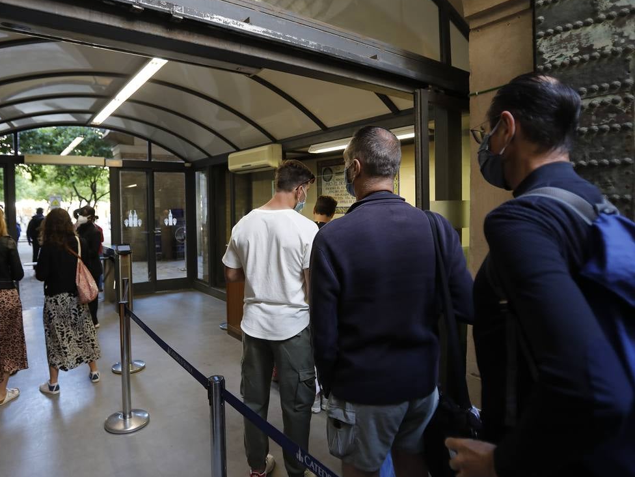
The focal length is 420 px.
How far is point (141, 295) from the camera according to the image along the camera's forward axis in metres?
8.68

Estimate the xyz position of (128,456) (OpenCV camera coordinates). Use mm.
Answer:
(-1389, 1591, 3035)

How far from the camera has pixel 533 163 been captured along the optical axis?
1134 mm

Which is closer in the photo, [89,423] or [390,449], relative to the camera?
[390,449]

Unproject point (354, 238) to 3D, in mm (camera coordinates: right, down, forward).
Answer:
(138, -3, 1666)

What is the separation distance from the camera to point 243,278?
109 inches

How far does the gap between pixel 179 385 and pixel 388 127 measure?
352cm

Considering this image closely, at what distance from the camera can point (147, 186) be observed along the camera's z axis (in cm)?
880

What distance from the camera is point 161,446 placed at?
10.4 ft

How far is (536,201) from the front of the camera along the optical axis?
3.20 feet

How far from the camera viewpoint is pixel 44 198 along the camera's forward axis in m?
35.0

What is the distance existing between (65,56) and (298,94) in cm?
271

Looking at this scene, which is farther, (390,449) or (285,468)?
(285,468)

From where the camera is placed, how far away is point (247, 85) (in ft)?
17.7

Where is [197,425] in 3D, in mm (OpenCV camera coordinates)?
(-1012, 1558, 3513)

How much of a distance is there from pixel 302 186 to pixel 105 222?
2898cm

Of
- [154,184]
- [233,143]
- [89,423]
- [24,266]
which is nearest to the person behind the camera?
[89,423]

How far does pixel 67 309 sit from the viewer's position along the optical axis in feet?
13.0

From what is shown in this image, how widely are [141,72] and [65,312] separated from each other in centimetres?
283

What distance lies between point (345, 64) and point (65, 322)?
3518mm

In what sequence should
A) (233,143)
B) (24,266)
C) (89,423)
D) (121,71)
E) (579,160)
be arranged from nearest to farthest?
(579,160)
(89,423)
(121,71)
(233,143)
(24,266)

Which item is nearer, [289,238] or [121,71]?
[289,238]

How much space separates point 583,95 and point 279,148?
4.54 m
